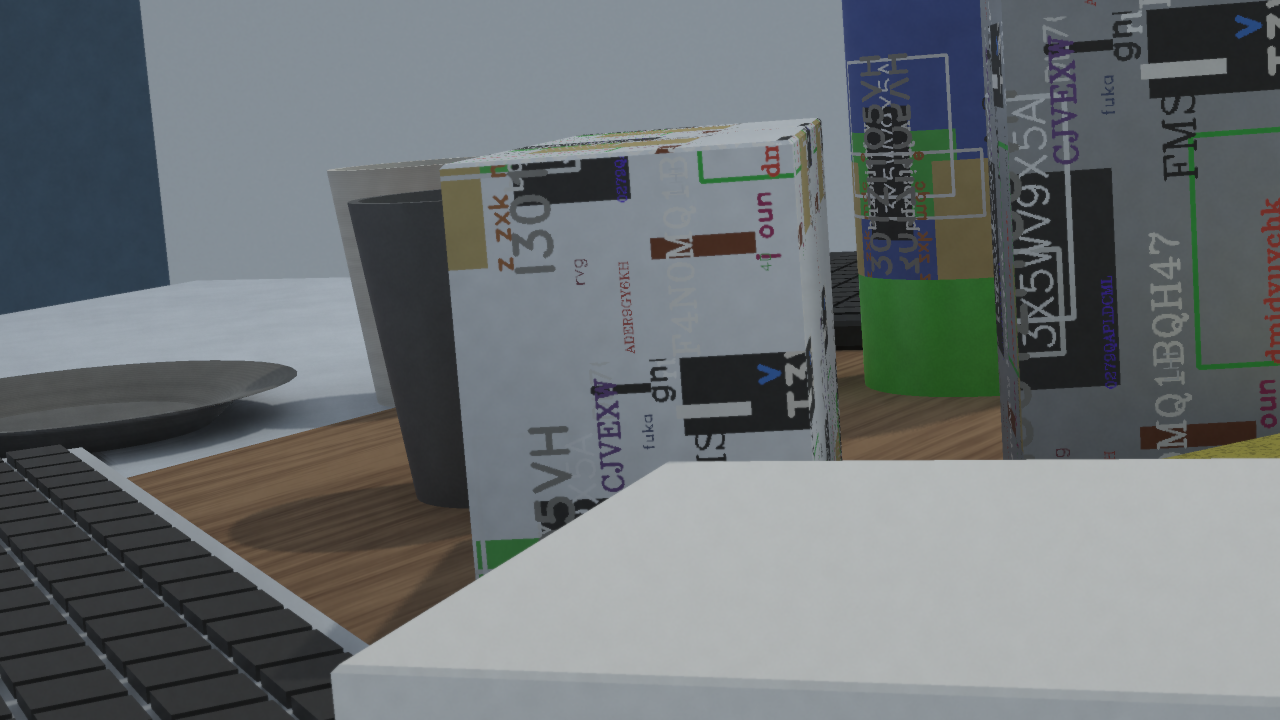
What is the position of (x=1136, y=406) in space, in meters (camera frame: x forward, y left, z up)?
(0.451, -0.113, -0.011)

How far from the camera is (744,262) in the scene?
356 mm

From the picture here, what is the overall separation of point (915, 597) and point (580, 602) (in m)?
0.042

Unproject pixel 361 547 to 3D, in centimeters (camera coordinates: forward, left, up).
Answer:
(50.8, 7.1, -4.8)

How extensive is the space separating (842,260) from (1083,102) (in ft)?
1.977

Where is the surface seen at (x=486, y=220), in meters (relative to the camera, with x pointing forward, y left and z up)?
(0.361, 0.028, 0.025)

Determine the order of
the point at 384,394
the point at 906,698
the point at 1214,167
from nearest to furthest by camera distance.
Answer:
the point at 906,698
the point at 1214,167
the point at 384,394

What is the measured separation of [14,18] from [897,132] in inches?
110.19

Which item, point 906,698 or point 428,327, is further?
point 428,327

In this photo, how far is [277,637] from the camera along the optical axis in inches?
14.22

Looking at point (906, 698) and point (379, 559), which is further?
point (379, 559)

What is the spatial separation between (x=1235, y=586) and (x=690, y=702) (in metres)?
0.069

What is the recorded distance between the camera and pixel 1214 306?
0.446 meters

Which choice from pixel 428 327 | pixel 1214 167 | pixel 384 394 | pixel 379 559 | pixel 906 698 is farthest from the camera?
pixel 384 394

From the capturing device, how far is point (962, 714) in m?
0.204

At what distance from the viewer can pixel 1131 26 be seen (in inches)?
17.28

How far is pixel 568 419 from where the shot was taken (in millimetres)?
364

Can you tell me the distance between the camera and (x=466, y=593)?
0.258 metres

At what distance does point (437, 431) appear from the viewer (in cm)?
54.3

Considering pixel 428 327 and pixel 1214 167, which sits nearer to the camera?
pixel 1214 167

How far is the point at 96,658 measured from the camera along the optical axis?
0.356 m

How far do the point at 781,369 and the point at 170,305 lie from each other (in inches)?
36.28

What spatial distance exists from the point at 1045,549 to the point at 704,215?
0.386 feet
